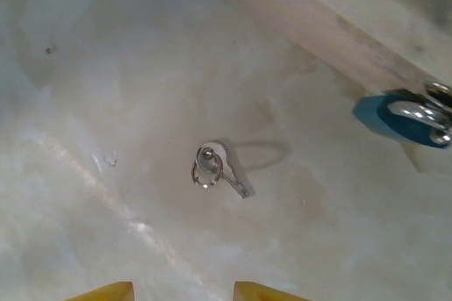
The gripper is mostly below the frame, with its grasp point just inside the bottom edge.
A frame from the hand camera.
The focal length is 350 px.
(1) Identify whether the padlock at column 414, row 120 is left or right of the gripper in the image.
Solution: right
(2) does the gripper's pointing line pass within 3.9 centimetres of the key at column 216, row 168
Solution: yes
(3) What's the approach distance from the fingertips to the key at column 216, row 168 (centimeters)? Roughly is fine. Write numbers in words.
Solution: seven centimetres
